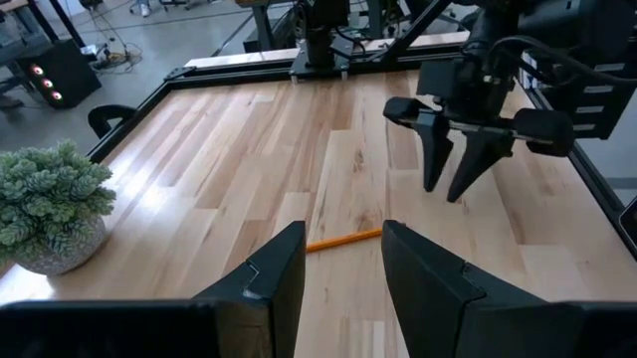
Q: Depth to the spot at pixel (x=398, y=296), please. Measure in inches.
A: approx. 3.5 in
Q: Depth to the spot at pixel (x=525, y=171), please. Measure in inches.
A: approx. 15.7 in
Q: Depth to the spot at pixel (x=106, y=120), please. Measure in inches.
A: approx. 25.5 in
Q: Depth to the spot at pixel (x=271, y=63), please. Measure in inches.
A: approx. 29.5 in
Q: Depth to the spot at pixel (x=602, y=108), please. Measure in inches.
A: approx. 25.1 in
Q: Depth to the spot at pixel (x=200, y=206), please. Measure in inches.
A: approx. 17.5 in
